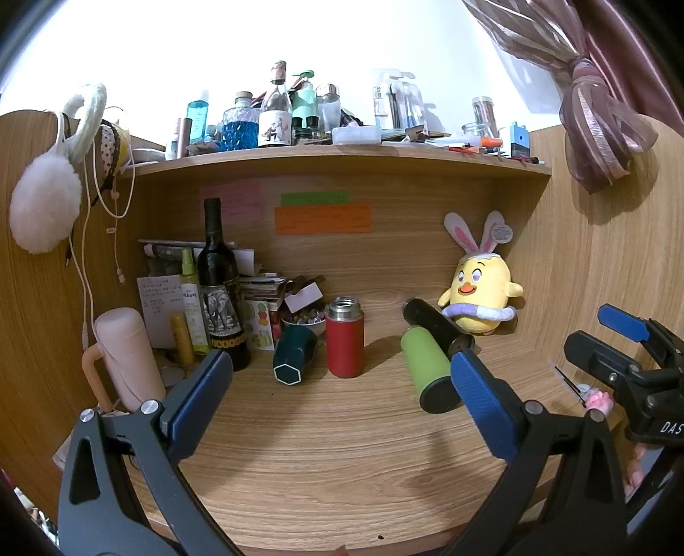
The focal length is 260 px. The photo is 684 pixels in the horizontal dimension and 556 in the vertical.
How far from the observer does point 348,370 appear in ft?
1.342

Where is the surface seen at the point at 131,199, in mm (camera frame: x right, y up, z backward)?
(-386, 142, -351)

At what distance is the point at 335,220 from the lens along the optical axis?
1.860 feet

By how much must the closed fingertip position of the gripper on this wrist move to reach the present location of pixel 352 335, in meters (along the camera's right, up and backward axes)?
(0.016, -0.055, -0.262)

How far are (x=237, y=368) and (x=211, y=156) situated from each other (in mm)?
352

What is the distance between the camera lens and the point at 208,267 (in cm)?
37.5

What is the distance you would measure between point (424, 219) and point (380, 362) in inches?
13.37

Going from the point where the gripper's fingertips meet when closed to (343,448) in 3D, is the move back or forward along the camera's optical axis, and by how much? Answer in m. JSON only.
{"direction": "forward", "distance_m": 0.139}

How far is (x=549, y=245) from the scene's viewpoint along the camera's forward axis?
392mm

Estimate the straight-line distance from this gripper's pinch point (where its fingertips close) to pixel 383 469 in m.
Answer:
0.214

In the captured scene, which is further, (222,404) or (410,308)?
(410,308)

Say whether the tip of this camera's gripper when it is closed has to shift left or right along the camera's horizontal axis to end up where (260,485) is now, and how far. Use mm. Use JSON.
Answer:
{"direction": "left", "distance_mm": 88}

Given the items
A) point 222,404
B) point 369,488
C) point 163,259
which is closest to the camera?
point 369,488

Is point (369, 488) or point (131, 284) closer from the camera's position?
point (369, 488)

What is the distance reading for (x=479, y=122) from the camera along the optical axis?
47.5 cm

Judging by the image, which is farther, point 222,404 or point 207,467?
point 222,404

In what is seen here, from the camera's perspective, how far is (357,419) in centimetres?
32.0

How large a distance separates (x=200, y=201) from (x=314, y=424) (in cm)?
51.4

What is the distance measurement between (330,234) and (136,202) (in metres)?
0.419

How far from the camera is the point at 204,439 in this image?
262 mm

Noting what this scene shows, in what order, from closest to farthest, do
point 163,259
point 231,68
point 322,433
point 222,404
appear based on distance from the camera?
point 322,433 → point 222,404 → point 163,259 → point 231,68

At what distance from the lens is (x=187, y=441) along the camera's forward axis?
2.37 inches

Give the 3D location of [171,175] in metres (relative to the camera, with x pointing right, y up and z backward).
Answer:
(-0.294, 0.175, -0.357)

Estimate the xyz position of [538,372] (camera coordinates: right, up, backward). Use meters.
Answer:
(0.362, -0.176, -0.359)

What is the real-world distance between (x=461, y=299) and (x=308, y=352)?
33.9 cm

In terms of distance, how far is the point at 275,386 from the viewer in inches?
15.33

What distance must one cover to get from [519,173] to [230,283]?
0.560 m
